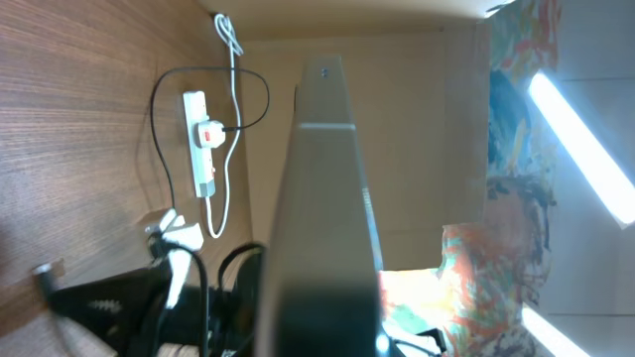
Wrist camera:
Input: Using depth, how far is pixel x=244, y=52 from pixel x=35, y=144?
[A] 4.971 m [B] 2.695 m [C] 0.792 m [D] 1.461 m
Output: C
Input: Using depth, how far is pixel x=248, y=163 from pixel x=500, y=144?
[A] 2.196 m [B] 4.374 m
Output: A
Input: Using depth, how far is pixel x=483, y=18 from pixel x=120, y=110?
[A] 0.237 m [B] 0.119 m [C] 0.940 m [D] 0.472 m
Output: C
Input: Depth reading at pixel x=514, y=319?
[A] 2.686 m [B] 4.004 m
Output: A
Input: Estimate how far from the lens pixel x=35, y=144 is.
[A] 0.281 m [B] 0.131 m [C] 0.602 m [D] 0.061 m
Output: A
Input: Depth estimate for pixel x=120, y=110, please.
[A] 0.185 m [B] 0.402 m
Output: B
